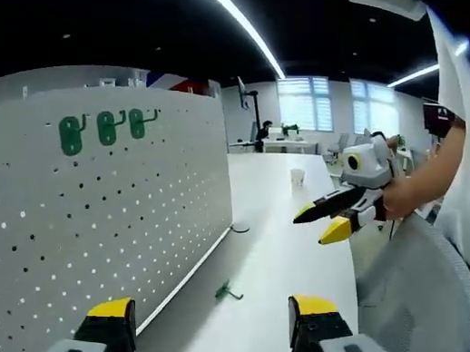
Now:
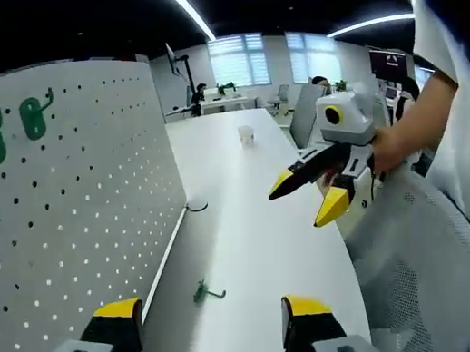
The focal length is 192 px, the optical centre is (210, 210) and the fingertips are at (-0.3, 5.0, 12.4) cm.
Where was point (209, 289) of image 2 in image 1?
[230, 290]
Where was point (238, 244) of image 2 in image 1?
[265, 263]
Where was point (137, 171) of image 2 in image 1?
[192, 188]
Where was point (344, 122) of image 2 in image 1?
[361, 169]
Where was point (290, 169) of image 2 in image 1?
[315, 202]
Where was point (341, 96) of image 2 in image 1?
[362, 147]
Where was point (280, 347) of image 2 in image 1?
[287, 347]
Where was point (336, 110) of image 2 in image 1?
[355, 158]
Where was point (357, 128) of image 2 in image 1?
[370, 174]
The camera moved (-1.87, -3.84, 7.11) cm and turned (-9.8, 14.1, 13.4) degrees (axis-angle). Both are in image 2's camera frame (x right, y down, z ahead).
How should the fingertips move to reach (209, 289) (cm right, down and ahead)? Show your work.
In image 1: (230, 290)
Lens distortion: small
Without the rotation = (230, 290) rotated by (9.8, -14.1, -13.4) degrees = (196, 253)
Shift in y = 253 - 289 = -36 px
Pixels from centre = 253 - 210 = 43 px
Depth = (focal length * move down - pixels from centre * move ahead) / shift = (192 * (-3.84) - 43 * 7.11) / (-36) = (-737.28 - 305.73) / (-36) = -1043.01 / (-36) = 29.0 cm
Right of the camera ~ -0.1 cm
Down from the camera ~ 12.5 cm
Offset = (right, down, depth) - fingertips = (-0.1, 12.5, 29.0) - (-0.3, 5.0, 12.4) = (0.2, 7.5, 16.6) cm
If I closed now, would that point be between the fingertips? no
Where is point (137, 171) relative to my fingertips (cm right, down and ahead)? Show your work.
In image 1: (192, 188)
Lens distortion: too large to triangulate
Estimated depth ~ 29.1 cm
Right of the camera ~ -11.8 cm
Down from the camera ~ -6.3 cm
Offset = (right, down, depth) - fingertips = (-11.8, -6.3, 29.1) - (-0.3, 5.0, 12.4) = (-11.5, -11.3, 16.7) cm
If I closed now, would that point be between the fingertips? no
